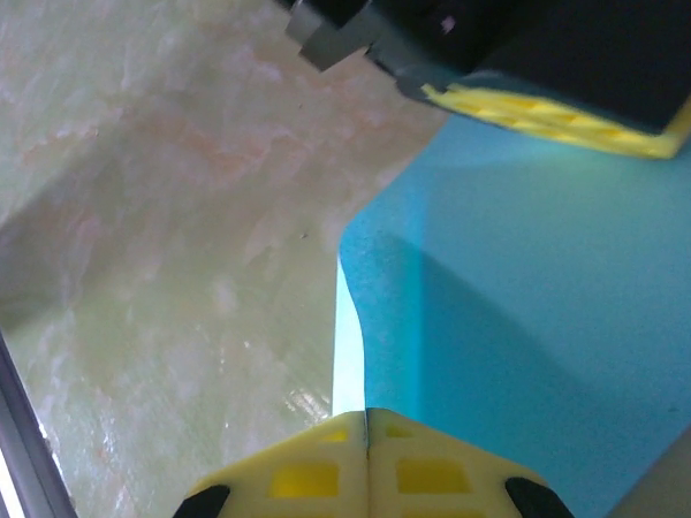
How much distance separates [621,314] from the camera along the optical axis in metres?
0.11

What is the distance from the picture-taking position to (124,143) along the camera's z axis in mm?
233

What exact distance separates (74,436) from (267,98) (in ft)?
0.55

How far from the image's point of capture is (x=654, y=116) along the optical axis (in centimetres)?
7.6

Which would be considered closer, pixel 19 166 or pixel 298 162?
pixel 298 162

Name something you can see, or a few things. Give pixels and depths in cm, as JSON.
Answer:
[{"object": "counter", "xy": [160, 210], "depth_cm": 20.5}]

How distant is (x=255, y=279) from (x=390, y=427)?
0.322 feet

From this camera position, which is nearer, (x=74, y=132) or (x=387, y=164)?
(x=387, y=164)

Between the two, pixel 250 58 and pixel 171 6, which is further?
pixel 171 6

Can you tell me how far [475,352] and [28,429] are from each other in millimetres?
215

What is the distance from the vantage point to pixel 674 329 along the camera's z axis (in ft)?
0.33

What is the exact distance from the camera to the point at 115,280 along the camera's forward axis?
20.9cm

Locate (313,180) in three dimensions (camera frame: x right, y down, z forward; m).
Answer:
(-0.012, -0.029, 0.165)

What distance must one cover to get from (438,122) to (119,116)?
7.23 inches

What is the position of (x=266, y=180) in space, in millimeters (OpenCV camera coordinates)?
(-31, -31, 177)

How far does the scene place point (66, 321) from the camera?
220mm

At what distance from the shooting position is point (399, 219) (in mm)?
144

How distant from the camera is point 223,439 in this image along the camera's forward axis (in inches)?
6.17
